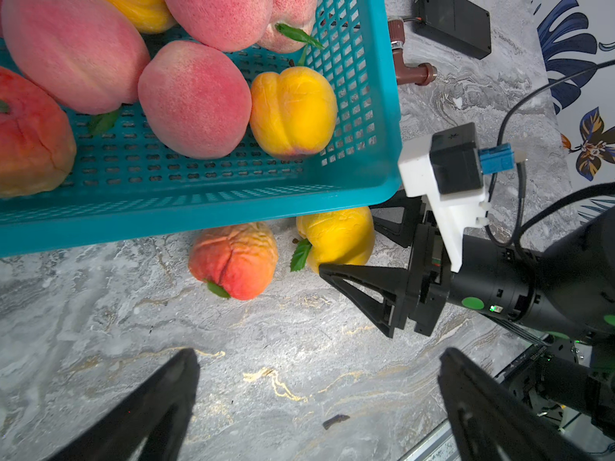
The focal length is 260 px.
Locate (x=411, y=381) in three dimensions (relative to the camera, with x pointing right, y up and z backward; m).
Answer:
(0.133, -0.179, -0.330)

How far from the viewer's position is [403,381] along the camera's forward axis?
0.33m

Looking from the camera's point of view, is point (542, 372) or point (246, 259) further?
point (542, 372)

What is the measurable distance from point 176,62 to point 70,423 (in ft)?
0.86

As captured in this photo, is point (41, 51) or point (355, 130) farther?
point (355, 130)

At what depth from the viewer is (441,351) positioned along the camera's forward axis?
1.150ft

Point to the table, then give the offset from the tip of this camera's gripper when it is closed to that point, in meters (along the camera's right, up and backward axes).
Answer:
[77, 318], offset (-0.185, -0.018, -0.119)

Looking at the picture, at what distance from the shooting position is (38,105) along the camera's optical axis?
16.3 cm

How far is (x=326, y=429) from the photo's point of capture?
286mm

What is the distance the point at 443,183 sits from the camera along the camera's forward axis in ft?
0.51

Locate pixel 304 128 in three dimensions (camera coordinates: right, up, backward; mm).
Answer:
(-2, 81, -213)

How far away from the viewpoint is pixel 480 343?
37.9 cm

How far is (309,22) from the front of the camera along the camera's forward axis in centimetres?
23.5

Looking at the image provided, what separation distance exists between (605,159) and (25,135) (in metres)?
0.86

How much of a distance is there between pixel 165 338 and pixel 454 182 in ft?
0.84

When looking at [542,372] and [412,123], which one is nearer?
[412,123]

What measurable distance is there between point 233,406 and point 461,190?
262 millimetres

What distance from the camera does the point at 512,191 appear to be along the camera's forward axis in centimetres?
42.7
